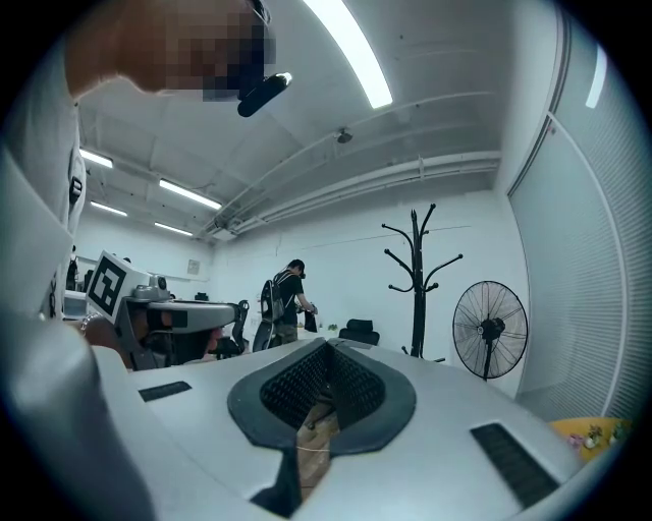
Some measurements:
| range to the coat stand (m) | 0.6 |
| farther from lens, the point at <306, 197> or the point at <278, 188> | point at <278, 188> |
